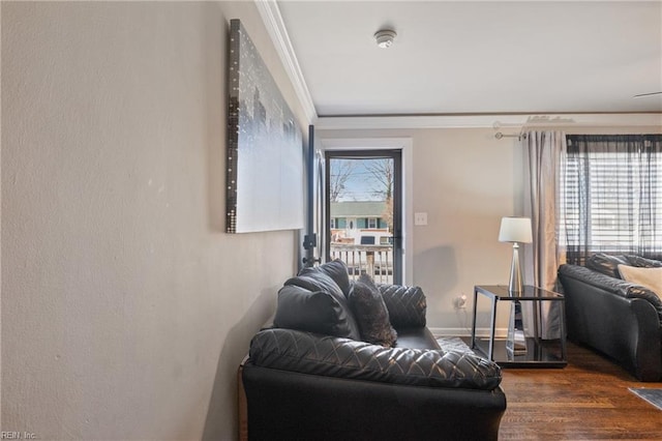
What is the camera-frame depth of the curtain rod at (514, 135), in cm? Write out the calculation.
Opposite edges: (493, 135), (525, 135)
Real size across the view ≈ 34.2 cm
Apparent size = 525 - 493 = 32 px
Focal length ≈ 340 px
Distance from the camera = focal length × real size / apparent size = 340 × 34.2 / 32 = 363.4 cm
